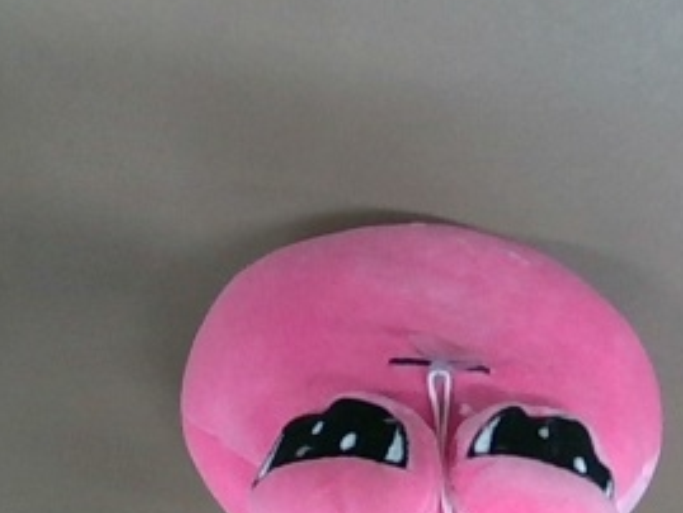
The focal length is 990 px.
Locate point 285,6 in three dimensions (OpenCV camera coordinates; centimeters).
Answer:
(-2.3, -10.7, 43.0)

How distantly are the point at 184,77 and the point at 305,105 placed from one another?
0.06 meters

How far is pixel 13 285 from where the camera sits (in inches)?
18.79

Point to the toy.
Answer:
[420,425]

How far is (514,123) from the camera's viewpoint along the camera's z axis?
1.398 ft

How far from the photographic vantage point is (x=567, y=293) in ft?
1.20

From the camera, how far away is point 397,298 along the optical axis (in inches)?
13.65

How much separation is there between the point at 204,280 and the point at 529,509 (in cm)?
23.2

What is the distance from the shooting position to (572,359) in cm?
34.2

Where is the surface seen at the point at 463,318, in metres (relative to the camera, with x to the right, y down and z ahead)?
(0.043, 0.022, 0.340)

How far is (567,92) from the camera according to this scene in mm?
420

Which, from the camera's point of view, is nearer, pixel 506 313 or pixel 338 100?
pixel 506 313

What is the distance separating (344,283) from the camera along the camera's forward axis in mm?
356

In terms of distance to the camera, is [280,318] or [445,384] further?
[280,318]

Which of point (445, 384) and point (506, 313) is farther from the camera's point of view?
point (506, 313)

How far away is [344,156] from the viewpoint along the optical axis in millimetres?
441

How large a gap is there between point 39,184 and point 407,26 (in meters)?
0.18

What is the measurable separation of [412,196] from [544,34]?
91 mm
